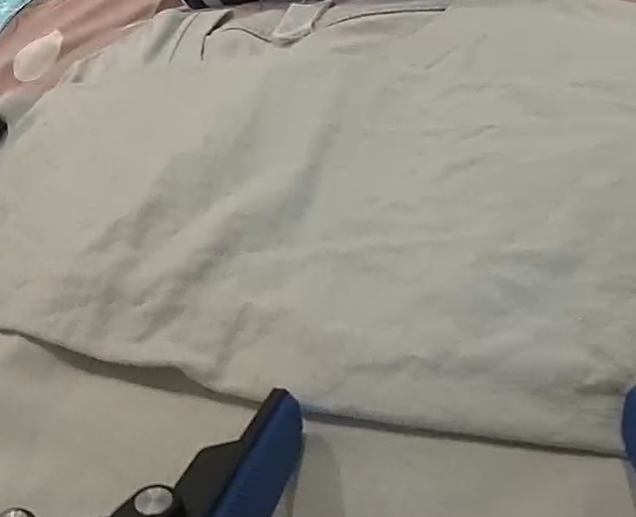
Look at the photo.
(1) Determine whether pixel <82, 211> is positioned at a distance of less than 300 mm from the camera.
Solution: yes
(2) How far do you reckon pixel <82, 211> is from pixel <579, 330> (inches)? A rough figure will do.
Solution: 7 in
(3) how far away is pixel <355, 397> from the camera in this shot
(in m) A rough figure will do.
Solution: 0.11 m
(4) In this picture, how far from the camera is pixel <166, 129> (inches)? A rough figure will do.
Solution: 9 in
